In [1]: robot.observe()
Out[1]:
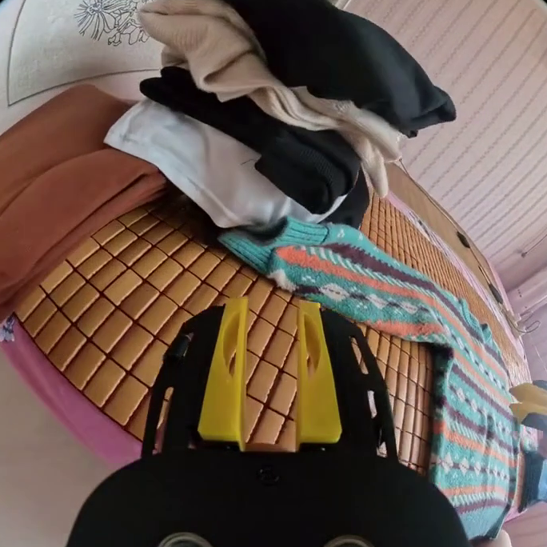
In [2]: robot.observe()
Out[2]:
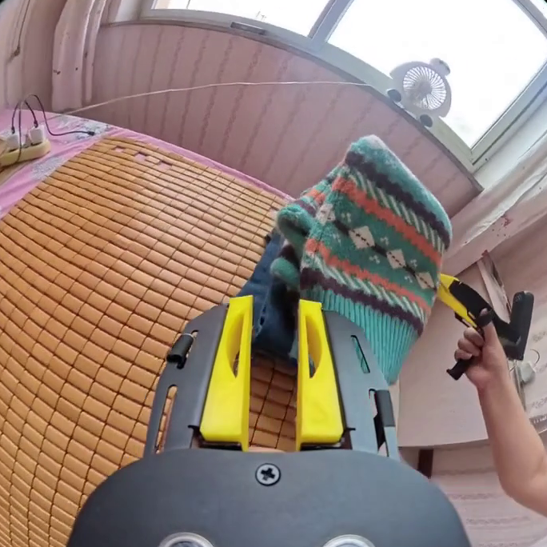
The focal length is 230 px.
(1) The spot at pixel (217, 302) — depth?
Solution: The camera is 47.5cm from the spot at pixel (217, 302).
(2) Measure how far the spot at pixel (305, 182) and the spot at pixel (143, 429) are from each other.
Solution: I get 137.4cm.
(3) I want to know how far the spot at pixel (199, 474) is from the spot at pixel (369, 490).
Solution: Just about 4.3cm.
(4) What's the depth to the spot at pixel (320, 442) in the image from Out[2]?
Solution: Roughly 5.6cm from the viewpoint.
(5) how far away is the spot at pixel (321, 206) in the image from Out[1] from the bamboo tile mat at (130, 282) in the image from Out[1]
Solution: Straight line: 21.1cm.
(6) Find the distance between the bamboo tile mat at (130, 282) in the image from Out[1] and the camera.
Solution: 21.6cm.
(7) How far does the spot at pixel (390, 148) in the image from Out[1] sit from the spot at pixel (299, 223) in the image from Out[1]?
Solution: Best guess: 12.3cm.
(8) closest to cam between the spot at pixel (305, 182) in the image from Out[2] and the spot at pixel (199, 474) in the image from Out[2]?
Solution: That would be the spot at pixel (199, 474) in the image from Out[2].
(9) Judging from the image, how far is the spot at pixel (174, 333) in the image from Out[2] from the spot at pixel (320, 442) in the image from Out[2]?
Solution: Close to 41.3cm.
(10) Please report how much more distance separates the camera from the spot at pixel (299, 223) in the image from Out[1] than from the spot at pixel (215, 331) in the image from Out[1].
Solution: It's 14.8cm deeper.
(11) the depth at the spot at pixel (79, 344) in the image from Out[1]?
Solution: The spot at pixel (79, 344) in the image from Out[1] sits about 15.8cm away.
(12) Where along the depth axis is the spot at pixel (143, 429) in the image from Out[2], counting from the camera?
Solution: Roughly 28.8cm from the viewpoint.
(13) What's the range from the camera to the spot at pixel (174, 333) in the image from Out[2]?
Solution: About 40.7cm from the camera.
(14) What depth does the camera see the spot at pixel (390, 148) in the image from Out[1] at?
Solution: Its depth is about 18.4cm.
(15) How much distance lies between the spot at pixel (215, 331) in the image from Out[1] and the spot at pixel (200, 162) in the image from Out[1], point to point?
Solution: Roughly 18.4cm in a straight line.
